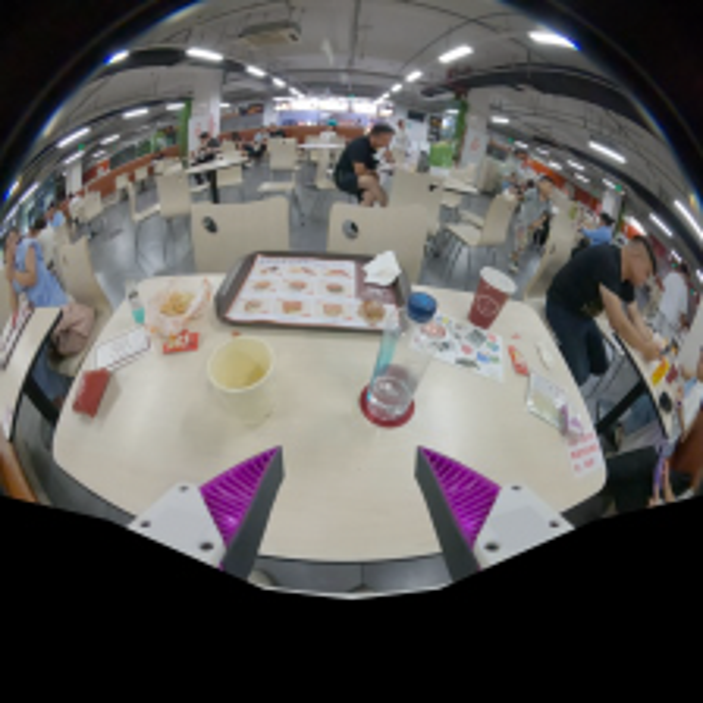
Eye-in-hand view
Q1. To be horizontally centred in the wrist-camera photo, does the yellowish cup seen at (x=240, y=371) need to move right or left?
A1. right

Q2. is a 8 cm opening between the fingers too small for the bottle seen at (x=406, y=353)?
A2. no

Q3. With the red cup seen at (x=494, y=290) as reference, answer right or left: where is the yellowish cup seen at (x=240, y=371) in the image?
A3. left

